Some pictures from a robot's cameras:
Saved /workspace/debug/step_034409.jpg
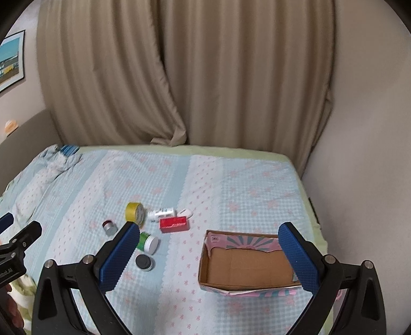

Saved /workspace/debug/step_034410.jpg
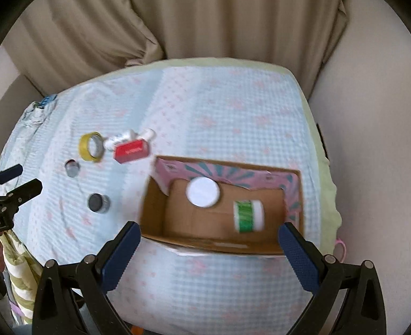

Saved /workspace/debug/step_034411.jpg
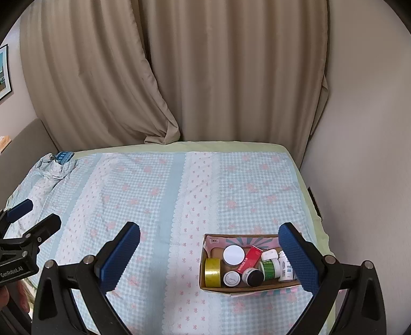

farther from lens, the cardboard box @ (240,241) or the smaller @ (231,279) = The cardboard box.
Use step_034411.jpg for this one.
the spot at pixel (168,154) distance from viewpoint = 87 centimetres.
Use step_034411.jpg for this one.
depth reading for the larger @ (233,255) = 44 centimetres.
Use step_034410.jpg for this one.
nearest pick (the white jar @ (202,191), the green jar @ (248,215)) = The green jar.
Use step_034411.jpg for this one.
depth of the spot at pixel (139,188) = 71 centimetres.
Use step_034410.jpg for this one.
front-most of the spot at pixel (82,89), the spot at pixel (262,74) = The spot at pixel (262,74).
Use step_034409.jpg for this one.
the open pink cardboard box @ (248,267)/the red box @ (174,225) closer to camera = The open pink cardboard box.
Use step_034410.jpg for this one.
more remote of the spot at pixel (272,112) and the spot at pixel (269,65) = The spot at pixel (269,65).
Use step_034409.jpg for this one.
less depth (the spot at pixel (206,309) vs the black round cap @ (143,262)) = The spot at pixel (206,309).
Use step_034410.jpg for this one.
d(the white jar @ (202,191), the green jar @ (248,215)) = 11 centimetres.
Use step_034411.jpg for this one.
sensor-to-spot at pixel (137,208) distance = 64 centimetres.
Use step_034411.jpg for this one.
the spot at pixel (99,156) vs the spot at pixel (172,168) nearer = The spot at pixel (172,168).
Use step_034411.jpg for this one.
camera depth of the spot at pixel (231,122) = 92 centimetres.
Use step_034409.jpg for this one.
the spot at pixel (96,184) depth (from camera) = 73 centimetres.
